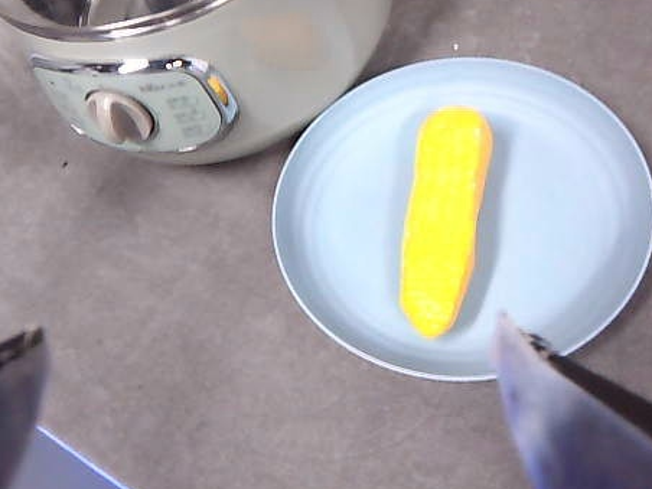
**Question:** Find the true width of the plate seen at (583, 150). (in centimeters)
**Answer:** Somewhere near 19.7 centimeters.

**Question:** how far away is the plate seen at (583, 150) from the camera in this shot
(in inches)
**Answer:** Around 14.4 inches.

